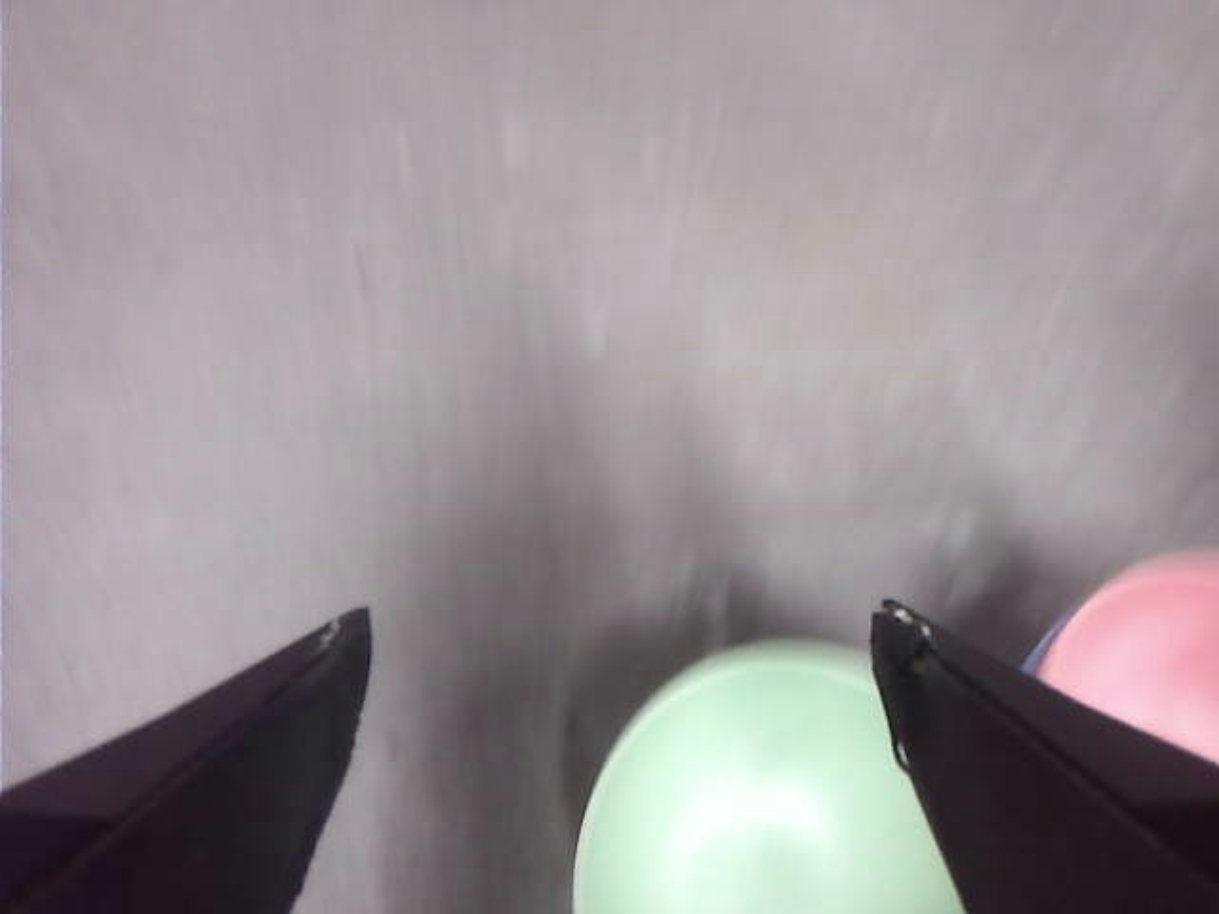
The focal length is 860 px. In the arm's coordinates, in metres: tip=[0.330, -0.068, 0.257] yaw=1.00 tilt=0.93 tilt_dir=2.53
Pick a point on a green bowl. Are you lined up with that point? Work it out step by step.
Green bowl: pixel (751, 794)
Spot straight below the gripper: (599, 840)
Gap right in the image ≈ 0.062 m
Gap up in the image ≈ 0.024 m
Image right, in the arm's axes = (cos(yaw), sin(yaw)) = (cos(1.00), sin(1.00)) = (0.540, 0.841)
Image up, in the arm's axes = (-sin(yaw), cos(yaw)) = (-0.841, 0.540)
Move = gap right × image right + gap up × image up = 0.062 × (0.540, 0.841) + 0.024 × (-0.841, 0.540) = (0.013, 0.065) m
Goal = tip + move = (0.330, -0.068) + (0.013, 0.065) = (0.343, -0.003) m
Distance to move = √(0.013² + 0.065²) = 0.066 m
Lined up (within 0.02 m)? 0.066 ≥ 0.02, so no
